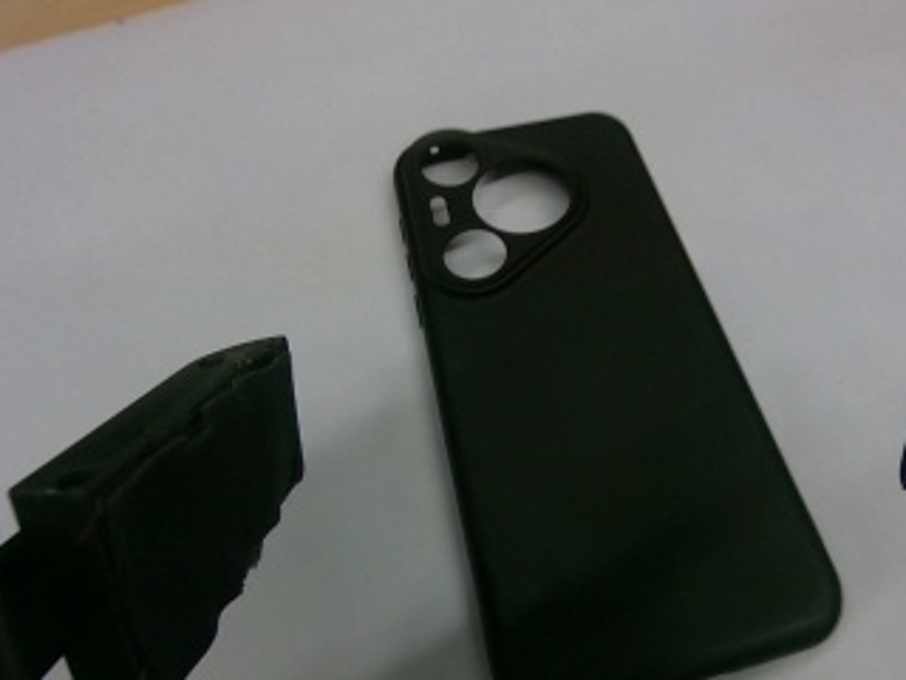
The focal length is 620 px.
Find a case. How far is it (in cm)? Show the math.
Position in the image: (610, 412)
Edges: (445, 430), (739, 370)
Span in the image = √((739 - 445)² + (430 - 370)²) = 300 px
Physical span ≈ 7.5 cm
Depth = focal length × physical span / span in the image = 620 × 7.5 / 300 = 15.5 cm
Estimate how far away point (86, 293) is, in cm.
17.3
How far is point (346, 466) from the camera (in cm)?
15.1
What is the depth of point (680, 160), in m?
0.203
